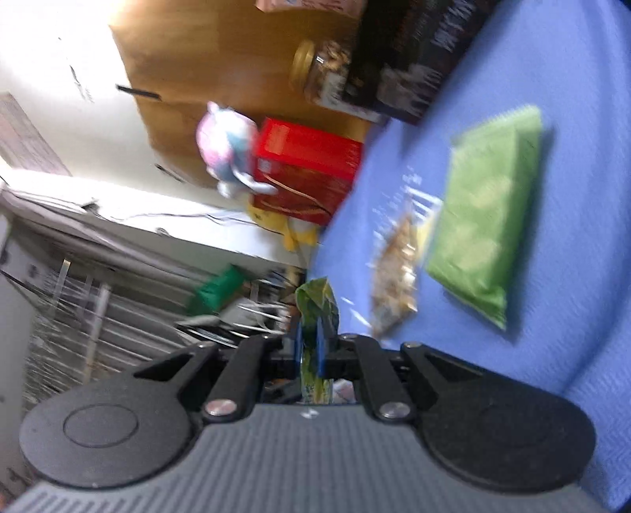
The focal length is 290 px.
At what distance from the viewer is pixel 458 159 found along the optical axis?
126mm

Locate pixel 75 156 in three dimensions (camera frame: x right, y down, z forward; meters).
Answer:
(-0.820, -0.343, 0.757)

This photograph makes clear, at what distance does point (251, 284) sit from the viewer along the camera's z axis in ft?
3.581

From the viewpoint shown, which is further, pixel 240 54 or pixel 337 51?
pixel 240 54

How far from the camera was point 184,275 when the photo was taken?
4.164 feet

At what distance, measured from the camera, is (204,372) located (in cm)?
7.4

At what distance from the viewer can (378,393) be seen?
0.061 metres

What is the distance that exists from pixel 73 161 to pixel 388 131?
3.531 feet

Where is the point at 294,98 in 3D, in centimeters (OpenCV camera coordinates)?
(-2.4, -29.2, 50.2)

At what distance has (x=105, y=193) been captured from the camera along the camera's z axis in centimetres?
90.5

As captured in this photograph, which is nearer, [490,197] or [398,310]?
[490,197]

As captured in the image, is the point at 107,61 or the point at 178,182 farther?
the point at 178,182

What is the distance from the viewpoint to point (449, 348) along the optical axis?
0.128 meters

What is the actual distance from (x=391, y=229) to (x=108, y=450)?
256 millimetres

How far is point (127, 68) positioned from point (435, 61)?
598 millimetres

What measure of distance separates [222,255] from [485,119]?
3.286 feet

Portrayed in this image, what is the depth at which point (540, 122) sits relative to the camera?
8.1 centimetres

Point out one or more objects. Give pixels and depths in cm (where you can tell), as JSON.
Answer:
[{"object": "plush toy", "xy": [228, 146], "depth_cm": 50.3}, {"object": "pouch", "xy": [315, 311]}, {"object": "red box", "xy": [307, 169], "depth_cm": 51.1}, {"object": "light green packet", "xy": [489, 221]}, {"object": "nut packet", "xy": [397, 276], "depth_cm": 21.8}]
